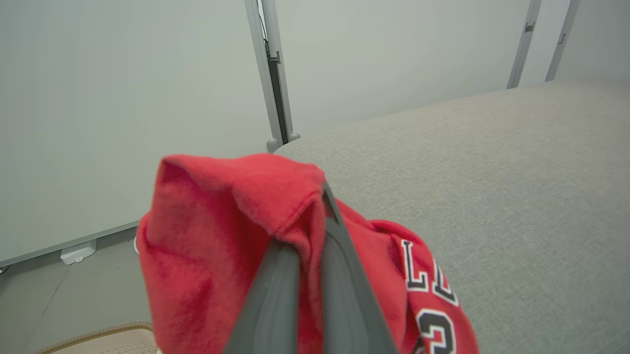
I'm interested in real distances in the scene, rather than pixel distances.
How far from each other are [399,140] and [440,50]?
0.652m

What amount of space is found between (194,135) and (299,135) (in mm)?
334

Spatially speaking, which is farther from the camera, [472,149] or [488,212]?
[472,149]

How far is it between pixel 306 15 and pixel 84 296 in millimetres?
1005

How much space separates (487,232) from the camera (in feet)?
0.801

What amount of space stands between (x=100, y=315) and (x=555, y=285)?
90.2 centimetres

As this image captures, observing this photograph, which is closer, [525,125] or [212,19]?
[525,125]

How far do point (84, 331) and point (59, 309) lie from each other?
146 millimetres

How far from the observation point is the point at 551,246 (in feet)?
0.729

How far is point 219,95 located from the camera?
2.251 ft

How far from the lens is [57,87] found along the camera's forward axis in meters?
0.541

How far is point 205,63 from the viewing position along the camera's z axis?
634 mm

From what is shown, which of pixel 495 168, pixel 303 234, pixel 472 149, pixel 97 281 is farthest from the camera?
pixel 97 281

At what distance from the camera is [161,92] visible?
629 millimetres

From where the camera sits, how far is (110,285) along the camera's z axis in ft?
2.191

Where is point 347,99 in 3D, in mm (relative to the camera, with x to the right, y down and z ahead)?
(120, -263, 830)

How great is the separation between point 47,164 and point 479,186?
974 millimetres

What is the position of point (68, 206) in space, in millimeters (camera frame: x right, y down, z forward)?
(-722, 95, 677)

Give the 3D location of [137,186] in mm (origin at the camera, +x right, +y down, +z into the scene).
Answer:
(-539, 35, 725)

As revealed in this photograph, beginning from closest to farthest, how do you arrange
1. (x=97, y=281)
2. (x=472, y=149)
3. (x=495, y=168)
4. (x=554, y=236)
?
(x=554, y=236), (x=495, y=168), (x=472, y=149), (x=97, y=281)

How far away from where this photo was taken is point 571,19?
80.3cm

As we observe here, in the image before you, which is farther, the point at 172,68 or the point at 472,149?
the point at 172,68

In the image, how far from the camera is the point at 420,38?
0.799 metres
